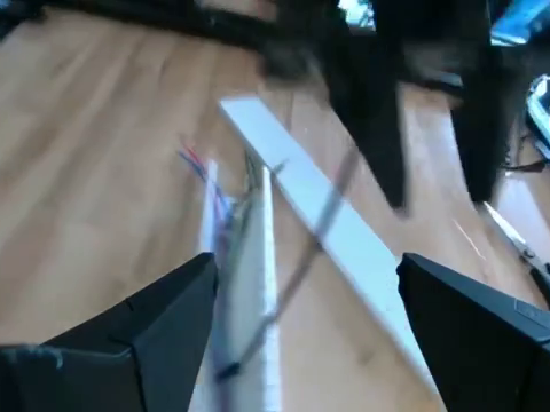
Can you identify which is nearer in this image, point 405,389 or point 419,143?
point 405,389

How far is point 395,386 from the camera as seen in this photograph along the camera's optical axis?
0.275 m

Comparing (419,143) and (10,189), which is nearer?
(10,189)

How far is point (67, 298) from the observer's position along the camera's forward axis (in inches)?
10.58

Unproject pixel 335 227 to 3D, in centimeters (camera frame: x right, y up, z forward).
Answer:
(5.9, -2.1, 36.2)

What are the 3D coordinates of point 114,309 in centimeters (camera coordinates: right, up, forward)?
(-2.9, -1.9, 6.8)

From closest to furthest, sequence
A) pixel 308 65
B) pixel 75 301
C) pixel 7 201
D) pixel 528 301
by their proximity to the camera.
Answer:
pixel 308 65, pixel 75 301, pixel 7 201, pixel 528 301

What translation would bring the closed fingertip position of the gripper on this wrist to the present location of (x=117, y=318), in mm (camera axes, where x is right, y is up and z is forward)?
(-38, -1, -45)

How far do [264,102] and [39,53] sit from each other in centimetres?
27.7

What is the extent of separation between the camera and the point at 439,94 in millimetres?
574

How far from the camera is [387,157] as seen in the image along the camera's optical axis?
0.189 metres

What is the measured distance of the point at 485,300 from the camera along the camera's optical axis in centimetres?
7.5

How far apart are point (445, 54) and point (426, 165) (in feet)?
0.926

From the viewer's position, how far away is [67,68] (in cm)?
43.8

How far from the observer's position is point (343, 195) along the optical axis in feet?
1.287

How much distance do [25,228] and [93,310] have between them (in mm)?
95

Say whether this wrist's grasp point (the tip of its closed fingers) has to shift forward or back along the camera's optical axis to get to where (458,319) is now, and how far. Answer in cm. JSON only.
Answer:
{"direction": "back", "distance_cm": 3.2}

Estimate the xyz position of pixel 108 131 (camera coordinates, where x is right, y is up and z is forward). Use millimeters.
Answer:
(-173, 78, 385)

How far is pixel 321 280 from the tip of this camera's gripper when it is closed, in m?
0.219

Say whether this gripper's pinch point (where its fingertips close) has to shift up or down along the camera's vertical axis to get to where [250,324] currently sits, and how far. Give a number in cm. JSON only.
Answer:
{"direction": "down", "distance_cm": 7.2}

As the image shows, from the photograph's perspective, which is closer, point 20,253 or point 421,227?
point 20,253

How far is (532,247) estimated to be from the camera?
1.308 feet

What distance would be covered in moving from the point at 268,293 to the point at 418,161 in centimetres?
26.9

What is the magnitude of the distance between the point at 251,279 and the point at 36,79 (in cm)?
33.8

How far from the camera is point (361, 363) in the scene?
281 millimetres

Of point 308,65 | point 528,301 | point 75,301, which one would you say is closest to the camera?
point 308,65

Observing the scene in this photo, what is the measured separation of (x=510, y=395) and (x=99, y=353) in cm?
6.7
